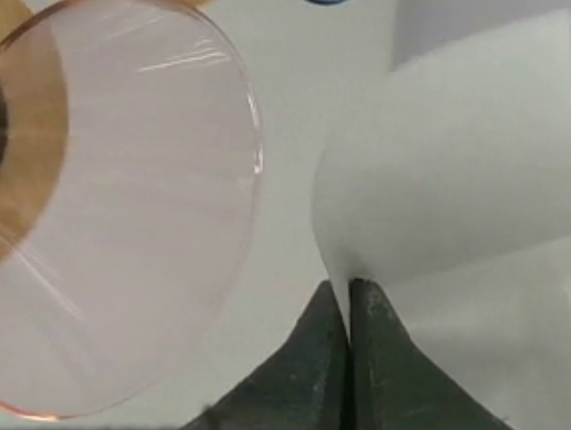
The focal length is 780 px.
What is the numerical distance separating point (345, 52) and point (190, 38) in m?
0.505

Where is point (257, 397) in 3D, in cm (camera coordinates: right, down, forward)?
(-0.3, 2.0, 8.9)

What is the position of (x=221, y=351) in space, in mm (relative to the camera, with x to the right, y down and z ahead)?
(-54, 117, 679)

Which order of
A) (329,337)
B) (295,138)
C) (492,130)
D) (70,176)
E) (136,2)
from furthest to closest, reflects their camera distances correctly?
(295,138) > (70,176) > (136,2) > (492,130) > (329,337)

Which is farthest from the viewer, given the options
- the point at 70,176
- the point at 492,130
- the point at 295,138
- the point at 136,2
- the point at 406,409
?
the point at 295,138

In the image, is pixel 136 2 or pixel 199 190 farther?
pixel 199 190

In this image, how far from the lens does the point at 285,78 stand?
0.651 metres

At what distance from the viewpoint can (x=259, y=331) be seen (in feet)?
2.358

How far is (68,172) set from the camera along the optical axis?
23.8cm

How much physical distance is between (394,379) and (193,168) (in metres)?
0.160

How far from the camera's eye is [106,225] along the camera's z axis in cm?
23.8

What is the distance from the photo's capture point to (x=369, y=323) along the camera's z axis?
0.113 m

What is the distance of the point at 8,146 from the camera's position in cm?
29.1

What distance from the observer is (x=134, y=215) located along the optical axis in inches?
9.48

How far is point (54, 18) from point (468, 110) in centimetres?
10.1

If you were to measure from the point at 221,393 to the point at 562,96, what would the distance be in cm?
56.0

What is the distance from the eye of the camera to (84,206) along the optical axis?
0.238 meters

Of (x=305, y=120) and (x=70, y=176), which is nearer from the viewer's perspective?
(x=70, y=176)

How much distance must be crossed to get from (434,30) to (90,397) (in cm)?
62.4

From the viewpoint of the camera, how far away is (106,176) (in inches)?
9.43

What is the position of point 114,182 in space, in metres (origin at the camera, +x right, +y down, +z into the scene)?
(-0.051, -0.010, 0.240)

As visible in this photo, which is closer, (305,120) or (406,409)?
(406,409)

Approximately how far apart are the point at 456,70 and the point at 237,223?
93mm
